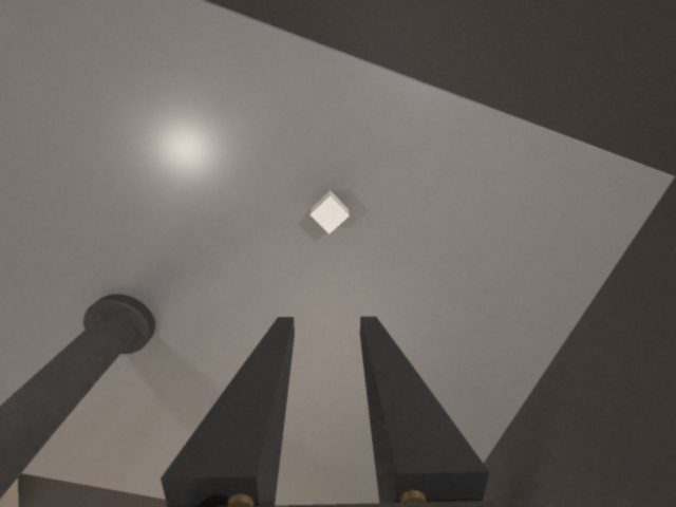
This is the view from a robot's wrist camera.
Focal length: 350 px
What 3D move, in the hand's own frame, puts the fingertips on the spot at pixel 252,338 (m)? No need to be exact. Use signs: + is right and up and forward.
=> [-0.11, -0.22, 0.31]
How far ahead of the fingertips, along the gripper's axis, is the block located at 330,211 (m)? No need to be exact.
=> 0.27
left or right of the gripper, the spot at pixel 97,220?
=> left
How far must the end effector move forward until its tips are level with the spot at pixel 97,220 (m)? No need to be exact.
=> 0.31
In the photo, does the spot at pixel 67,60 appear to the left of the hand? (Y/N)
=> Y.
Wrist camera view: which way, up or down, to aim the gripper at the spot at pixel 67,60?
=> up
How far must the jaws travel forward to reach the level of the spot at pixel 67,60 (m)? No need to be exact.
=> 0.30
